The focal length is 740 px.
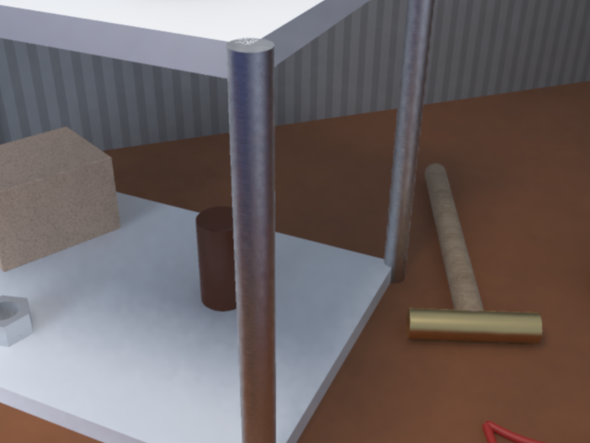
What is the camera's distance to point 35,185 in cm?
66.6

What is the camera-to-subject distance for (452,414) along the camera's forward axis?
55.6 centimetres

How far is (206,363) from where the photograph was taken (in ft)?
1.90

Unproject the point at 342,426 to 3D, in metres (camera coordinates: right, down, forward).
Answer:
(0.036, 0.152, 0.546)

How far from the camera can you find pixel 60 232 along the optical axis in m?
0.70

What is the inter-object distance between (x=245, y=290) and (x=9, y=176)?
37.4 cm

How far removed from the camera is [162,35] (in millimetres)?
345

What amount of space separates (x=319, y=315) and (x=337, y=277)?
0.193ft

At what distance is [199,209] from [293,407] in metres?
0.33

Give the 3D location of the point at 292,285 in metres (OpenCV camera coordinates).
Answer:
(-0.002, 0.058, 0.667)

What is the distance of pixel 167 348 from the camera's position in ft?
1.95

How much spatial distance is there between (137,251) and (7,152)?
0.15m

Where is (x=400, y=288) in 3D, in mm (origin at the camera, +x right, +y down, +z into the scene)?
(99, 63, 694)

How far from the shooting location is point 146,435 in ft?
1.69

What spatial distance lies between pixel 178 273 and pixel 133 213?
0.12 metres

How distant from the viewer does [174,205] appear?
0.82 m

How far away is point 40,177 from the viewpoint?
26.34 inches
